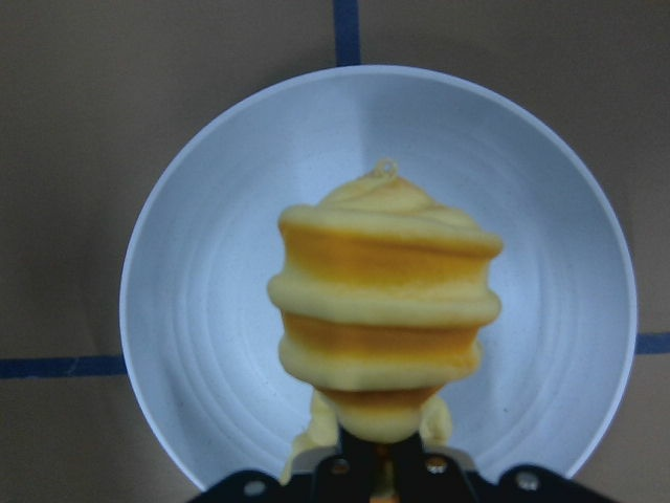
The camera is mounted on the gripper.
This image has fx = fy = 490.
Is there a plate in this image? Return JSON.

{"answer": true}

